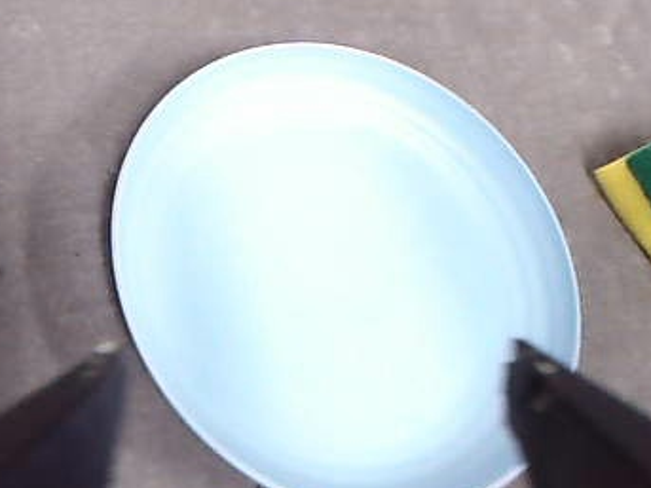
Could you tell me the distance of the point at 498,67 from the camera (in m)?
0.460

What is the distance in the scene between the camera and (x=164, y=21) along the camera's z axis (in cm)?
39.0

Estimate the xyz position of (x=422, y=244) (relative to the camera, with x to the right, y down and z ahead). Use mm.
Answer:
(43, 0, 384)

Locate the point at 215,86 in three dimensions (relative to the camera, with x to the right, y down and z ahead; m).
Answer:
(-0.047, -0.067, 0.361)

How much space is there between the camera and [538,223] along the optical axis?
0.404 meters

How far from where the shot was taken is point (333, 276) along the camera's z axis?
0.361 meters

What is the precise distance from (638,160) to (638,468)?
36.6cm

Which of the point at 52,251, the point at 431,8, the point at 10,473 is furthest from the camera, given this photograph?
the point at 431,8

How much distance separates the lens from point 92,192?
0.343m

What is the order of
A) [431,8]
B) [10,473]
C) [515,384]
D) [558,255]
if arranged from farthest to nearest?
[431,8], [558,255], [515,384], [10,473]

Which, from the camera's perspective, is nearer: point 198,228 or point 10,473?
point 10,473

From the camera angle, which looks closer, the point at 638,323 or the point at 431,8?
the point at 638,323

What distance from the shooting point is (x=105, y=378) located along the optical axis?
118 millimetres

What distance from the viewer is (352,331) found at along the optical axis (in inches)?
13.91

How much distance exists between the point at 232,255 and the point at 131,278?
0.146 ft

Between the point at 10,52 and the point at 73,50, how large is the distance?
1.01 inches

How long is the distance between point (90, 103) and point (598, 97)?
0.280 meters

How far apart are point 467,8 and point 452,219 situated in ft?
0.468

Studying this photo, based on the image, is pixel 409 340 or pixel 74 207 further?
pixel 409 340

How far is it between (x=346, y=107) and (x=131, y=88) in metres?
0.096

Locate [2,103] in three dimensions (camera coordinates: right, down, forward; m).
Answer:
(-0.130, -0.057, 0.344)

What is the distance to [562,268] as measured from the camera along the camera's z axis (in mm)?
394

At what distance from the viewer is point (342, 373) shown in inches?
13.57
